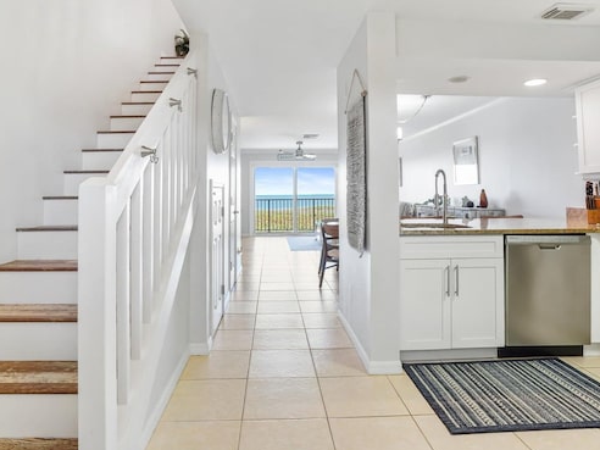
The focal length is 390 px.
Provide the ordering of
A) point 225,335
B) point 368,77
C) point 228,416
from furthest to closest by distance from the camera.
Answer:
point 225,335 → point 368,77 → point 228,416

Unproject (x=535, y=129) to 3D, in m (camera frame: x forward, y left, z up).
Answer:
(4.73, -2.83, 1.14)

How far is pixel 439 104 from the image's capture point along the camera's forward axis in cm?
553

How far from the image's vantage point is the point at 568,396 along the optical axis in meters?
2.32

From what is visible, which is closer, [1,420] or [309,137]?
[1,420]

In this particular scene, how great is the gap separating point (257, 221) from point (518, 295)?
911 centimetres

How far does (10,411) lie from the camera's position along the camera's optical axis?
1528 mm

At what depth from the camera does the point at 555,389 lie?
2.41m

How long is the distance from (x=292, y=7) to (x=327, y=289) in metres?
3.40

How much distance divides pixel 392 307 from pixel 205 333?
1393mm

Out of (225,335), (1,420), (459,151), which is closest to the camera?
(1,420)

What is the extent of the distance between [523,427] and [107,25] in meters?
4.25

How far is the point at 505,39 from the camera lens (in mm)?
2849

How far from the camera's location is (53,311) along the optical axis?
72.6 inches

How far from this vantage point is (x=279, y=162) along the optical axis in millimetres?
11308

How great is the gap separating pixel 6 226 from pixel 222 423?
162 centimetres

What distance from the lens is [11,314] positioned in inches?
70.4

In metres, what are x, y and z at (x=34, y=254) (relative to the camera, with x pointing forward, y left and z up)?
(2.25, 1.57, -0.17)

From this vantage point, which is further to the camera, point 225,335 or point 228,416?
point 225,335

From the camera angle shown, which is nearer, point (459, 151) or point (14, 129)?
point (14, 129)

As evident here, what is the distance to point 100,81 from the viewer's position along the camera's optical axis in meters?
3.22

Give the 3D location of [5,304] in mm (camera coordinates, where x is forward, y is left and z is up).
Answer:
(1955, 1521, -409)

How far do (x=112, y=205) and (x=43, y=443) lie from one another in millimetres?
1044
